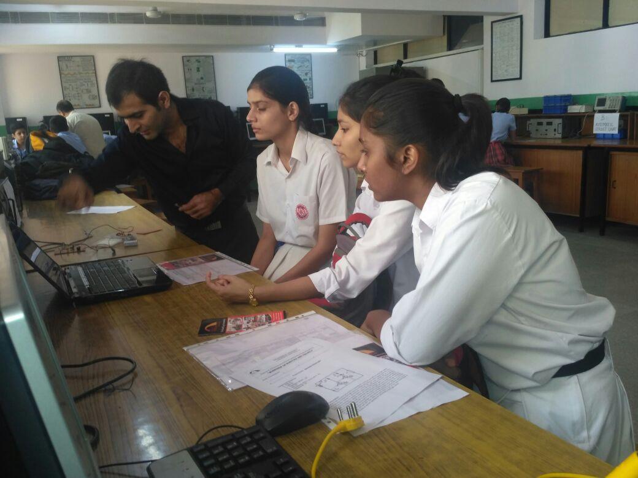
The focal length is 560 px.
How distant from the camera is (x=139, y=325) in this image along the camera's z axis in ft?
4.36

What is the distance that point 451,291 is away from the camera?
99 cm

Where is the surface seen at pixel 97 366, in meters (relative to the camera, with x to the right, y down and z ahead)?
(-0.44, 0.26, 1.11)

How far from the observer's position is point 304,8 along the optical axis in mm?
6672

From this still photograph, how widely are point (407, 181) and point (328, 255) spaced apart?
76 cm

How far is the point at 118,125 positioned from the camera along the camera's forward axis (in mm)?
9898

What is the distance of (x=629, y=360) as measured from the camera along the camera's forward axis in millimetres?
2586

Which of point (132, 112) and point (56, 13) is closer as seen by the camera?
point (132, 112)

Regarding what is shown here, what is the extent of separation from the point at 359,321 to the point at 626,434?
73 cm

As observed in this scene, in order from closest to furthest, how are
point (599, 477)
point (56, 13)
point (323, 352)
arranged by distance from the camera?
point (599, 477)
point (323, 352)
point (56, 13)

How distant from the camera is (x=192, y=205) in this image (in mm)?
2158

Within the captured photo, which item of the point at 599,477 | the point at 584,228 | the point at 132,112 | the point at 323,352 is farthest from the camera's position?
the point at 584,228

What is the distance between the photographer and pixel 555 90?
23.6 ft

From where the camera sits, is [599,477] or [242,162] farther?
[242,162]

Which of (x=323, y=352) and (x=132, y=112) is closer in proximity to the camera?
(x=323, y=352)

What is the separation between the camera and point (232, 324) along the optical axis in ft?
4.21

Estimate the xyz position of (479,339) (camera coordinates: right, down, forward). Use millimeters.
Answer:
(306, 191, 1063)

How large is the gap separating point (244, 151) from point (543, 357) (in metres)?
1.73

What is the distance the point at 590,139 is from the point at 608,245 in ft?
5.78

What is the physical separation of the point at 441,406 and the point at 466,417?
46 millimetres

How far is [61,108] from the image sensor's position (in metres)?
7.44

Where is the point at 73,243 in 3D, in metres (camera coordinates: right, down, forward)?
(-1.00, 0.02, 2.28)

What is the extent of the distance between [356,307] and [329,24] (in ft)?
31.4
